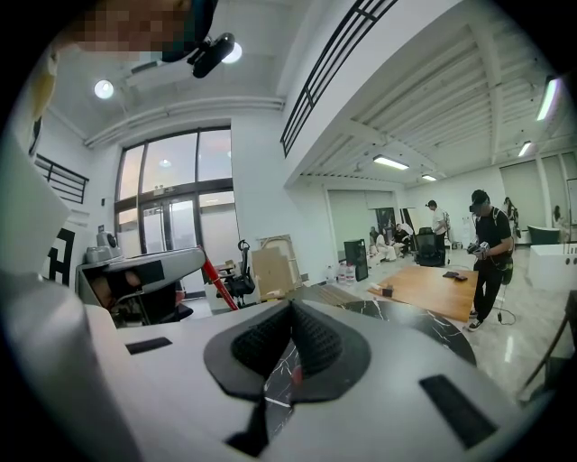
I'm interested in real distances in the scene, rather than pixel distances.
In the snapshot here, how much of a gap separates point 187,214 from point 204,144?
6.481 ft

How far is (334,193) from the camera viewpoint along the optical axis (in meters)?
3.94

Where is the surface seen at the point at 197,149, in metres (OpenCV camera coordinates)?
(-2.548, -2.229, 2.930)

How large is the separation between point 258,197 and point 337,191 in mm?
2385

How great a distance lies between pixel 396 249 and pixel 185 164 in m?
7.24

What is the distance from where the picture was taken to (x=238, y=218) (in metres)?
3.02

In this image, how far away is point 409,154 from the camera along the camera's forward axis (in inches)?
91.86

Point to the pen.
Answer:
(218, 284)

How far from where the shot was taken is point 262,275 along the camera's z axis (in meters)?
2.82

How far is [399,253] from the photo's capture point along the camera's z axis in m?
4.31

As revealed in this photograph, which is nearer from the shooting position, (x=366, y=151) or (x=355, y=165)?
(x=366, y=151)

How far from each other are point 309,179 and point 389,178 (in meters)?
3.12

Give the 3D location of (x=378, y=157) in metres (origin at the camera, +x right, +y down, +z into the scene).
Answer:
(1.558, -1.347, 2.057)

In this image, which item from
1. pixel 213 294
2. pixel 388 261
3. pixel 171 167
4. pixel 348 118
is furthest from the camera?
pixel 388 261

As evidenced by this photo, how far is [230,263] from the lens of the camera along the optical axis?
8.954ft

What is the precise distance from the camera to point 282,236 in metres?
3.22

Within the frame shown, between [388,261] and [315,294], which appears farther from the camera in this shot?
[388,261]

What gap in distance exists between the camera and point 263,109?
3173 millimetres
